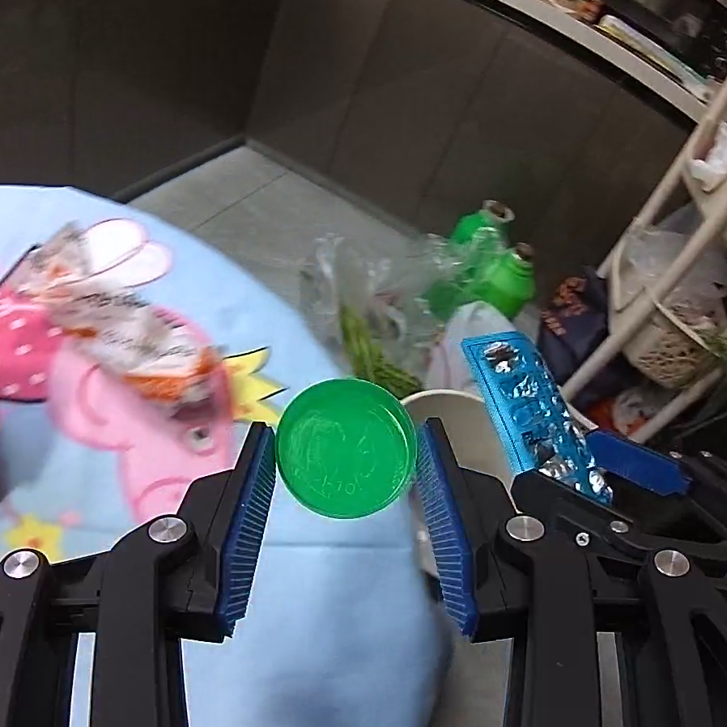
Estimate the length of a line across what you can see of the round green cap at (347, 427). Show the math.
True span ≈ 3.8 cm
Endpoints: (347, 377), (347, 520)
Span in the image = 520 - 377 = 143 px
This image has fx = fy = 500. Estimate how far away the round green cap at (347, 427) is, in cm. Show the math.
Depth = focal length × true span / span in the image = 500 × 3.8 / 143 = 13.3 cm
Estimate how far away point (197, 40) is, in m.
1.042
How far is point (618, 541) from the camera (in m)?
0.136
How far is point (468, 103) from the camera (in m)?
1.158
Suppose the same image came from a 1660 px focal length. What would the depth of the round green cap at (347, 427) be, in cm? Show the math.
Depth = focal length × true span / span in the image = 1660 × 3.8 / 143 = 44.1 cm
